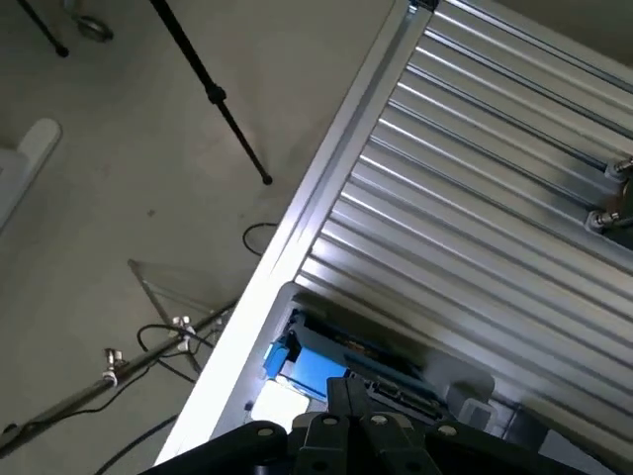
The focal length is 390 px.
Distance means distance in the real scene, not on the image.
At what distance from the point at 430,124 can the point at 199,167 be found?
3.250 ft

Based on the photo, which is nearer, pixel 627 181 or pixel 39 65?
pixel 627 181

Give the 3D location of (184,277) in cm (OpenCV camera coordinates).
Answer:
(-40.6, 11.0, 120.2)

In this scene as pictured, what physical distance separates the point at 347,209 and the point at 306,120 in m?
0.94

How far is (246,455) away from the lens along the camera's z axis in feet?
0.31

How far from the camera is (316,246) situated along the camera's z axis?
0.37m

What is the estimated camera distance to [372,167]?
1.216 ft

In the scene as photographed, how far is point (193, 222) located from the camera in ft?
3.99

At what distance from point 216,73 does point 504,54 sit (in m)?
1.08

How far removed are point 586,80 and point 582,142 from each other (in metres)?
0.06

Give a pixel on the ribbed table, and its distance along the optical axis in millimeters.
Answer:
[475, 199], 366 millimeters

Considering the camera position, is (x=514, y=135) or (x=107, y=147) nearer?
(x=514, y=135)

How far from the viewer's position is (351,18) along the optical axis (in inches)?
49.04

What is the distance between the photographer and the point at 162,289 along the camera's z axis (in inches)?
47.32

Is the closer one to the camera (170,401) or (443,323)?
(443,323)

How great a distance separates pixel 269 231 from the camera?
1208mm

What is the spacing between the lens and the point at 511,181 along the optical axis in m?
0.36

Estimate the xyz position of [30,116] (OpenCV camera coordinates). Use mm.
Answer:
(-928, -409, 1250)
